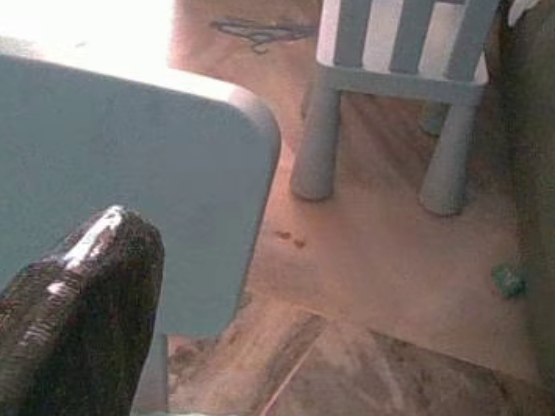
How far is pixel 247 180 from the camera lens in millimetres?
387

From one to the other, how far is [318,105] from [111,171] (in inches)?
30.61

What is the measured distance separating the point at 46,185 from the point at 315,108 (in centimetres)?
78.2

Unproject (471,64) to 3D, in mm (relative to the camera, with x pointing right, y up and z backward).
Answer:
(323, 236, -1041)

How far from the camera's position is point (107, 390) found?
0.265 ft

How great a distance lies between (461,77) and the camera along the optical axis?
1.06 meters

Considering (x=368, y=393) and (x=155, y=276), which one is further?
(x=368, y=393)

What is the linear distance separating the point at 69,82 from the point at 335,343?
0.76 meters

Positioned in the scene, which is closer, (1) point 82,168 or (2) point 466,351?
(1) point 82,168

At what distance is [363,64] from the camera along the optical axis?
107.3 centimetres

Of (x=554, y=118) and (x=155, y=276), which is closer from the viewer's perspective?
(x=155, y=276)

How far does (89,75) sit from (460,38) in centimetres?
76.9

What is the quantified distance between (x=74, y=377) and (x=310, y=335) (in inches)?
39.59

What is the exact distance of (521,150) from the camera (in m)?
1.02

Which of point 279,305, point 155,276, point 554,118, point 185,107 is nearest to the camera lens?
point 155,276

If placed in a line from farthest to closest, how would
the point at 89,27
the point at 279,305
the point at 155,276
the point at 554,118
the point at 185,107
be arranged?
the point at 89,27
the point at 279,305
the point at 554,118
the point at 185,107
the point at 155,276

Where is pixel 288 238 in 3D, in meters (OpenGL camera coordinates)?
(0.023, -0.059, -1.206)

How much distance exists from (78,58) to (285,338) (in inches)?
29.06

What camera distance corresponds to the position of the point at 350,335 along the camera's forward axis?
105.7 centimetres

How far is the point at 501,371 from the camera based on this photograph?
39.97 inches

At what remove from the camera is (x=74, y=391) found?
71mm

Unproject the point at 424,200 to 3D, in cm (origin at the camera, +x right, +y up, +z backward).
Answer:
(29.9, 1.3, -127.3)

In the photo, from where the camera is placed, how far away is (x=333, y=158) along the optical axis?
1.23 meters
